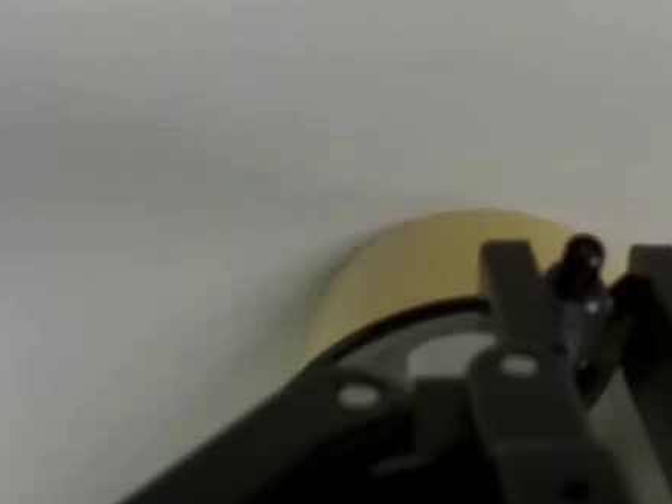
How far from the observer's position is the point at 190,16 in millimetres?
241

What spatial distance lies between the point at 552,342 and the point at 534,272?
0.020 meters

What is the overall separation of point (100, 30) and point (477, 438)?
6.09 inches

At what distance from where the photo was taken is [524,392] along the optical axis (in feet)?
0.404

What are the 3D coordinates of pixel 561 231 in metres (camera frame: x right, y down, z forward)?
(0.049, -0.004, 0.244)

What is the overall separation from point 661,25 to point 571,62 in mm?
20

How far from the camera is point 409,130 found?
0.801 ft

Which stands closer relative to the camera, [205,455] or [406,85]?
[205,455]

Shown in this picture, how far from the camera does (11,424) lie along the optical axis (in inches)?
10.76

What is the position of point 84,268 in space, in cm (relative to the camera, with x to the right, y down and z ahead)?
(-5.7, 0.4, 26.0)

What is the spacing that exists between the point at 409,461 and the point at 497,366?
0.017 metres

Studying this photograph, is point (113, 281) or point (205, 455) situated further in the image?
point (113, 281)

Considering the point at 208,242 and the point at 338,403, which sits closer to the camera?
the point at 338,403

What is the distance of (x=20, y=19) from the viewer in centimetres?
24.4

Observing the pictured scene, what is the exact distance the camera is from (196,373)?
0.265 m

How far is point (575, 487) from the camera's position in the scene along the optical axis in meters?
0.099

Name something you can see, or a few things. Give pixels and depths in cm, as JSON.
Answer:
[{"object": "dark pen", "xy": [583, 302], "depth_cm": 16.1}]

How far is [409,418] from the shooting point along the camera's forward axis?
4.74 inches
